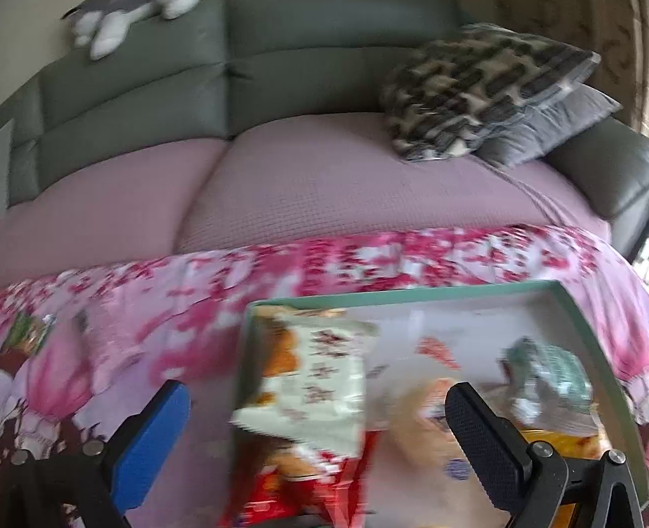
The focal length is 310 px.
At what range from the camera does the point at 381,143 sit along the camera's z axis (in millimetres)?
513

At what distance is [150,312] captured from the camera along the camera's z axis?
10.46 inches

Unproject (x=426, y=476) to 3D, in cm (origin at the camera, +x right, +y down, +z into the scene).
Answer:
(6.5, 13.1, 15.2)

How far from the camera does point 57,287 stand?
303 millimetres

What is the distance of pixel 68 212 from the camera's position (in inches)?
19.43

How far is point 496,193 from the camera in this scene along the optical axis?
0.407 m

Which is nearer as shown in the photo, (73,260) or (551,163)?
(73,260)

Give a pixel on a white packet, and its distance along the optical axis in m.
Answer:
(324, 380), 0.159 m

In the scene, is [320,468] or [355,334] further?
[355,334]

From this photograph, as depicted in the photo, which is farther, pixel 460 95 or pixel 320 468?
pixel 460 95

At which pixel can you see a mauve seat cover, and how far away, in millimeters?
(360, 189), 413 millimeters

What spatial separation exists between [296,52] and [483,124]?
598mm

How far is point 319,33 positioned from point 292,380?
94.1cm

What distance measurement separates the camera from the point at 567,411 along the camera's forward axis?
0.378 ft

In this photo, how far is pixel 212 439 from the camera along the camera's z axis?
0.178m

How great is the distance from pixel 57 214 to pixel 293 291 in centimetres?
64.0

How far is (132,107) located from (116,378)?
861 millimetres

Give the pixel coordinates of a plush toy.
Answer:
(134,4)

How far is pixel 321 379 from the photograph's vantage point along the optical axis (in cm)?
15.9

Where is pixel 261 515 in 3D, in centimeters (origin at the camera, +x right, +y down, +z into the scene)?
(-3.1, 12.5, 11.4)

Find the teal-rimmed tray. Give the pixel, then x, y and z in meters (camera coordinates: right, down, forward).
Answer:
(410,293), at (0.069, 0.023, 0.240)
